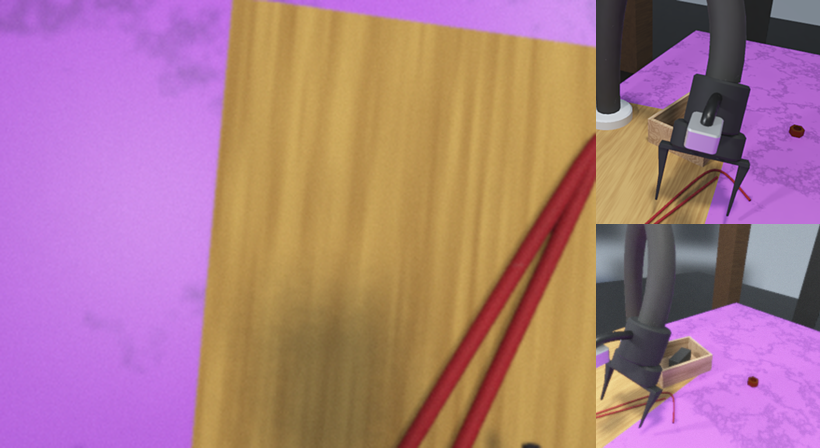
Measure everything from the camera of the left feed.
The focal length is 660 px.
Need depth of pixel 43,177 from the camera.
[a] 0.101 metres [b] 0.156 metres
b
Has pixel 246,241 got more than 0.2 metres of space between it and the camera?
[a] No [b] Yes
a
At what distance from the camera does pixel 118,382 appear?
[a] 0.152 metres [b] 0.237 metres
a
How long would a straight line from pixel 118,382 to pixel 313,372 be?
[a] 0.072 metres [b] 0.116 metres [c] 0.045 metres [d] 0.029 metres
c
distance from camera to pixel 313,372?
[a] 0.062 metres [b] 0.248 metres [c] 0.098 metres [d] 0.156 metres
d
Distance of pixel 135,316 relative to pixel 582,334?
[a] 0.488 metres [b] 0.110 metres [c] 0.232 metres [d] 0.052 metres
b
what is distance of pixel 582,334 to the camera
[a] 0.019 metres [b] 0.163 metres [c] 0.039 metres [d] 0.079 metres
b
In this photo, does pixel 135,316 lie less than 0.3 metres from the point the shot was taken from?
[a] Yes [b] No
a
